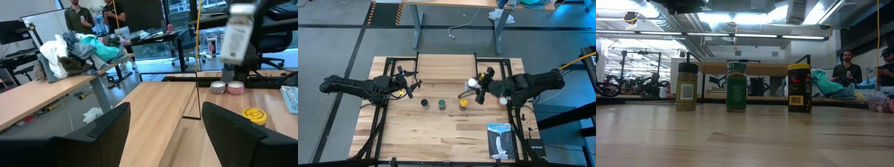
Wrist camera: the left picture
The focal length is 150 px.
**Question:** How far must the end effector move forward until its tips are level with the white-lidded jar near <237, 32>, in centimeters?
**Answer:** 20.7

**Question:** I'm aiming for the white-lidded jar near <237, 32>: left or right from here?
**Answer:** right

